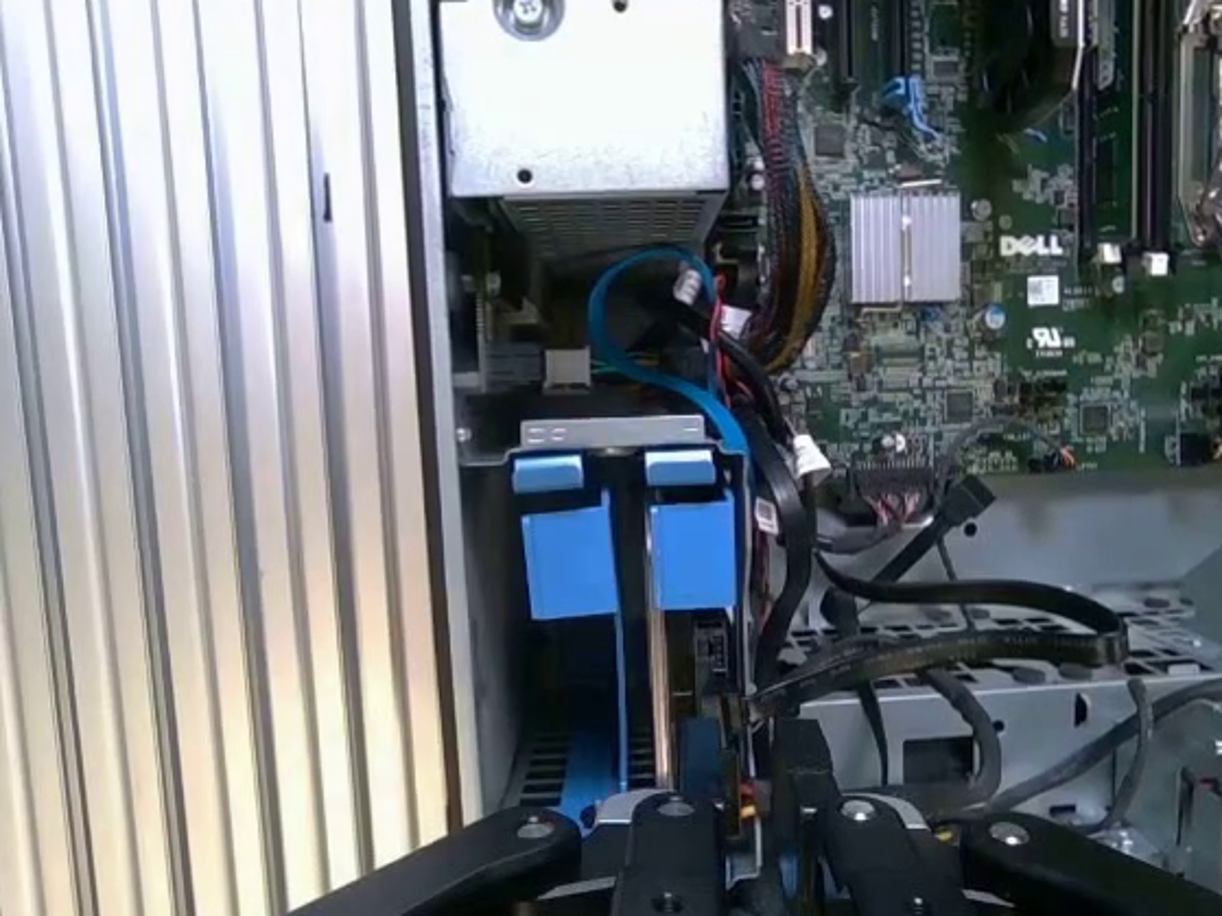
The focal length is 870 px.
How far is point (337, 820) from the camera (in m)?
0.369
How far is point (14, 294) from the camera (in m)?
0.338
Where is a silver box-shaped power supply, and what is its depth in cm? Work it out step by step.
Location: (582, 64)
Endpoints: (447, 106), (726, 106)
Size in the image = 726 - 447 = 279 px
True size ~ 6.2 cm
Distance = focal length * true size / size in the image = 870 * 6.2 / 279 = 19.3 cm
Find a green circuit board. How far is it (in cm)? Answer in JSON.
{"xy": [1131, 363], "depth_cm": 35.5}
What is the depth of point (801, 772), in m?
0.137
